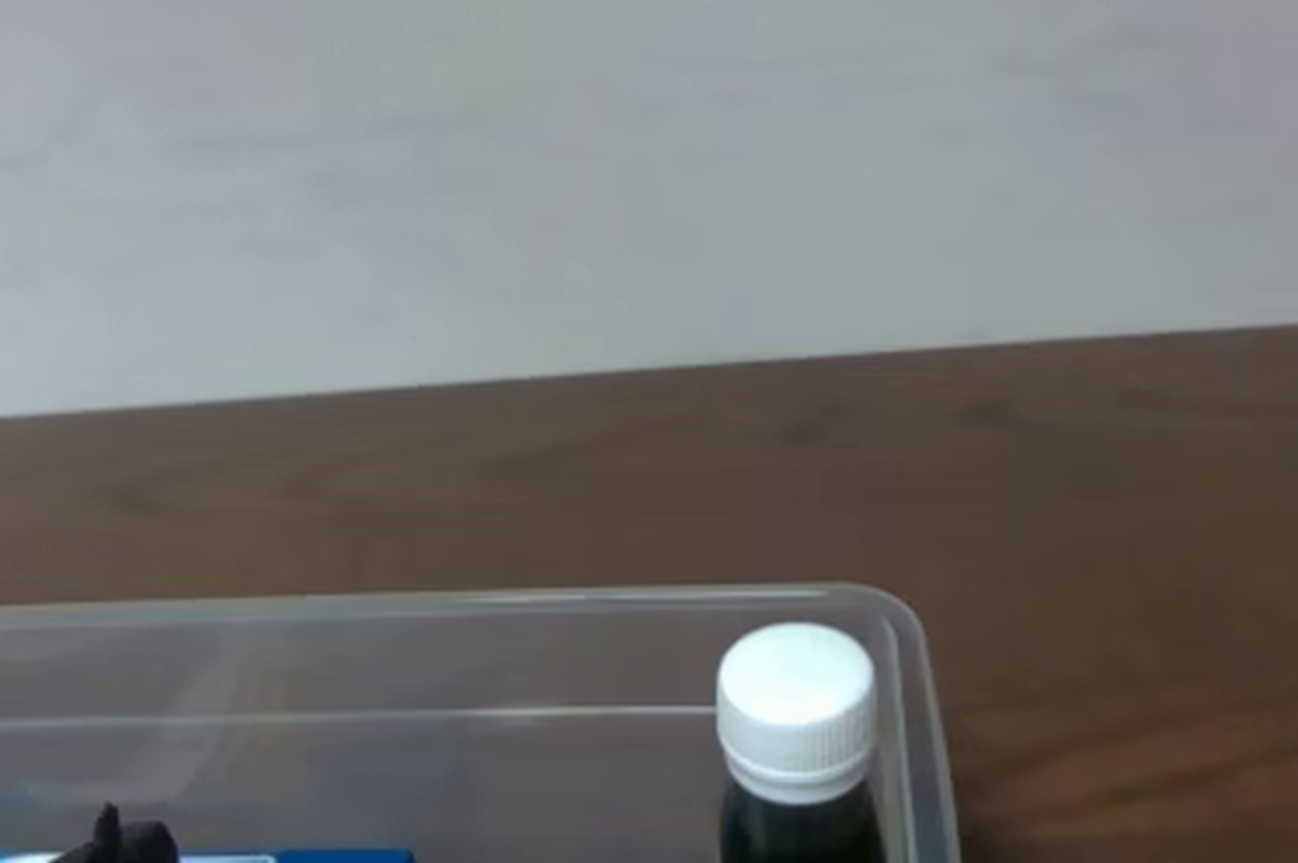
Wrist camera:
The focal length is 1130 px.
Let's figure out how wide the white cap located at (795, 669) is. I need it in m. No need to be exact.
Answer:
About 0.03m, judging by the image.
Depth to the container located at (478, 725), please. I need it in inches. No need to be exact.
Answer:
About 11in from the camera.
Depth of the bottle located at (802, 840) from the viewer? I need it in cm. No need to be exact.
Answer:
Depth: 20cm.
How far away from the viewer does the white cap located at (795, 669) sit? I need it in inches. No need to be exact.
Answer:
Approximately 8in.
